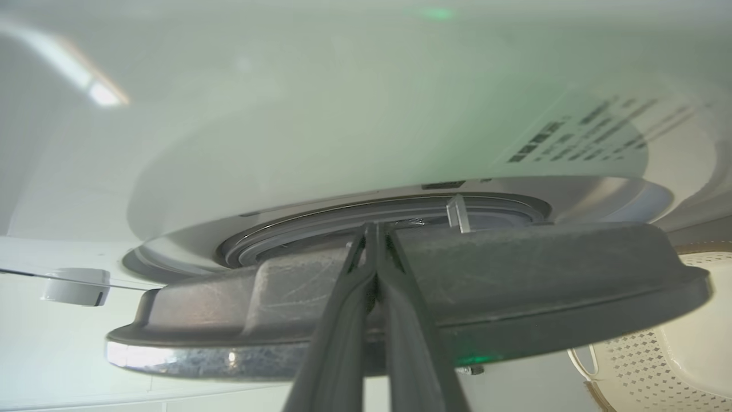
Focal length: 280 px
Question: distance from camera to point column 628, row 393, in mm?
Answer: ~372 millimeters.

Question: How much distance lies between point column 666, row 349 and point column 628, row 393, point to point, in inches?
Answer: ~3.2 inches.

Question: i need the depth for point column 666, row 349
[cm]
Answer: ~36.7 centimeters.

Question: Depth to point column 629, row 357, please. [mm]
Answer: ~381 millimeters.

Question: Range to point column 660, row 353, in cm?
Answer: ~37.0 centimeters.

